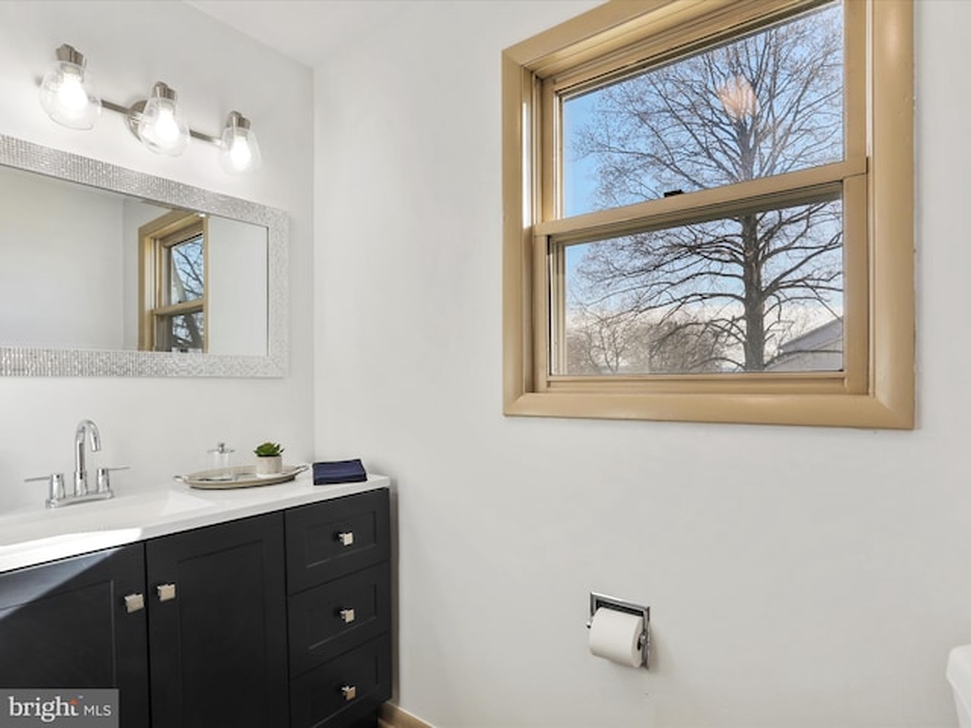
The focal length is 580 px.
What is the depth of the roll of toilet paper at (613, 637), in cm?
139.7
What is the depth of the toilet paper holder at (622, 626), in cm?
145.4
